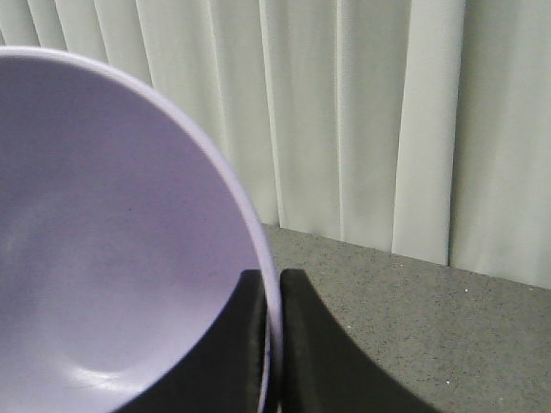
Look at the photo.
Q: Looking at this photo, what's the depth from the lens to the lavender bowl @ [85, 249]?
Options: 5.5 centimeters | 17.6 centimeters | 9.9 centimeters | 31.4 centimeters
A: 17.6 centimeters
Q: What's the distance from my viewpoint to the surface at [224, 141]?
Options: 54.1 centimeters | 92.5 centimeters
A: 92.5 centimeters
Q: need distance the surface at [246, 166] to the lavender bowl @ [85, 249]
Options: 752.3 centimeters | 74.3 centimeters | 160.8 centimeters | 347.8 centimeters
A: 74.3 centimeters
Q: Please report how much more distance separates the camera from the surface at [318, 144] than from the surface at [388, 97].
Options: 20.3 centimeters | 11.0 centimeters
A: 11.0 centimeters
